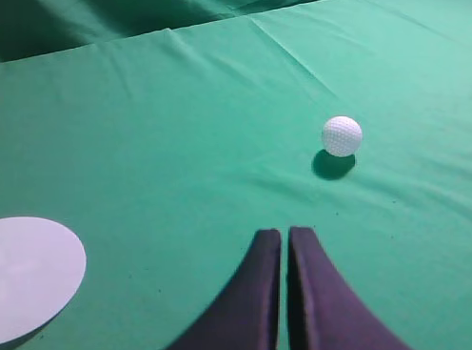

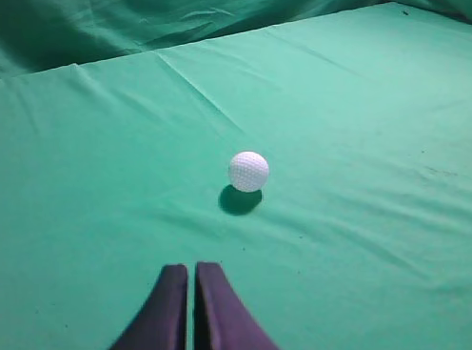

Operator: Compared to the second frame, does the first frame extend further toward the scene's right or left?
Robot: left
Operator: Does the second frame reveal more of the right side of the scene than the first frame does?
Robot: yes
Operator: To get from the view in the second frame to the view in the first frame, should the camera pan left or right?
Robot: left
